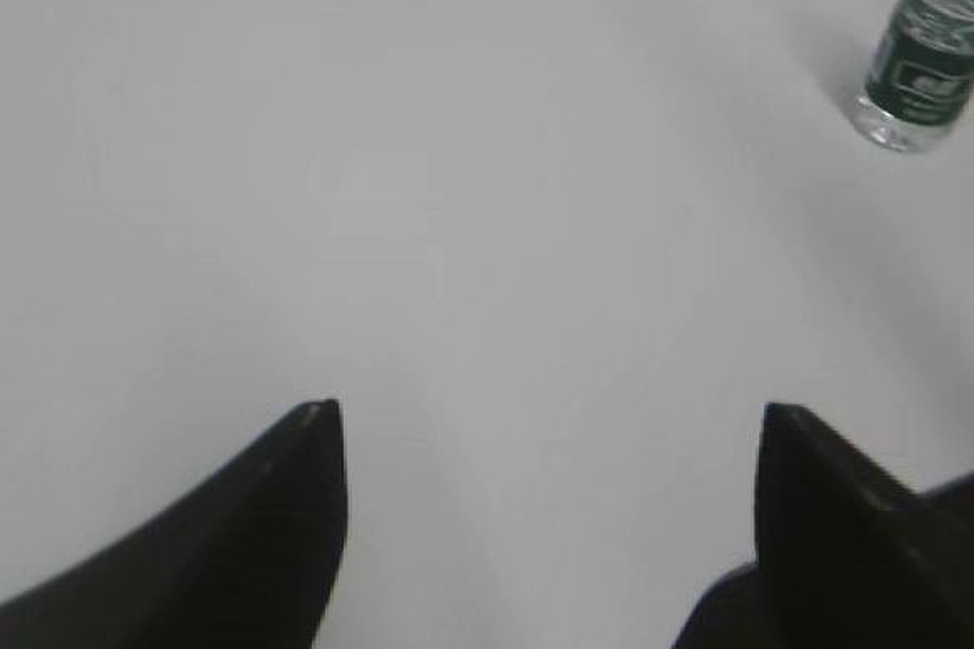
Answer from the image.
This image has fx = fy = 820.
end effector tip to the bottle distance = 42.4 centimetres
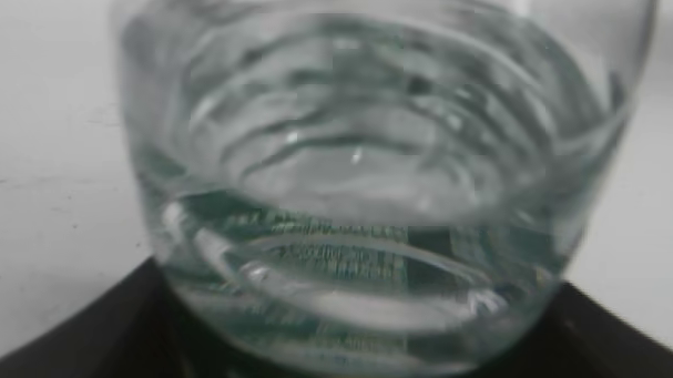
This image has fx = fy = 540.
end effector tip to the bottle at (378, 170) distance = 7.7 centimetres
